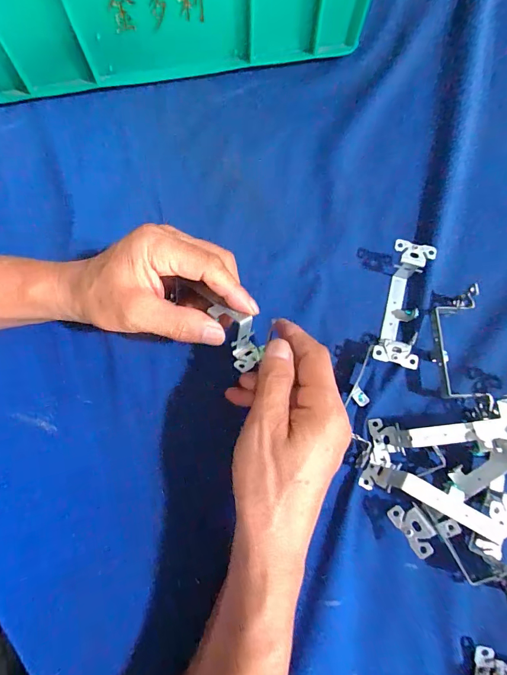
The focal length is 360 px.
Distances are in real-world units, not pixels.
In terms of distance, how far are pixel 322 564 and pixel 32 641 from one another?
8.23 inches

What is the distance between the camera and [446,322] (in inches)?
12.08

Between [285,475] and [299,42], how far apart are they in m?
0.42

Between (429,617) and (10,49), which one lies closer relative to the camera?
(429,617)

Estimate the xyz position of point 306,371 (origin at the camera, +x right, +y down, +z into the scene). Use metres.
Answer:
(0.034, 0.022, 0.231)

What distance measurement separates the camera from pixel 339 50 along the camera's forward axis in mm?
389

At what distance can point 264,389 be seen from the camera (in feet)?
0.73

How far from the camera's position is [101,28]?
1.076 ft

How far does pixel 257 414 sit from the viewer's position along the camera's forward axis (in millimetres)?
216

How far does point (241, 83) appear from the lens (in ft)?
1.28

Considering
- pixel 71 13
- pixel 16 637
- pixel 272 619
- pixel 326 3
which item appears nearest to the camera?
pixel 272 619

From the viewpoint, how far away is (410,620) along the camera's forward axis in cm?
24.5

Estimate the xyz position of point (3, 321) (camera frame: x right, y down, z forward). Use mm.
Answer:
(-194, -12, 275)

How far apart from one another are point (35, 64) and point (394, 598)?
0.55m

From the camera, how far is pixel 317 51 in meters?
0.39

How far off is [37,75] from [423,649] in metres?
0.58

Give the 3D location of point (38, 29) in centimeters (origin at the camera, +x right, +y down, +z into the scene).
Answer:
(-19.1, -27.3, 32.1)

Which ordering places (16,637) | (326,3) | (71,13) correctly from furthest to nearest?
1. (326,3)
2. (71,13)
3. (16,637)

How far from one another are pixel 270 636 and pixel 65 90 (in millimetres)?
493

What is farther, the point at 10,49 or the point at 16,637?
the point at 10,49

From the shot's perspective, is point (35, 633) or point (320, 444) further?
point (35, 633)

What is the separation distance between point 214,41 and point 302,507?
42.2 centimetres

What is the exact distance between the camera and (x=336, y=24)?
36.8 cm
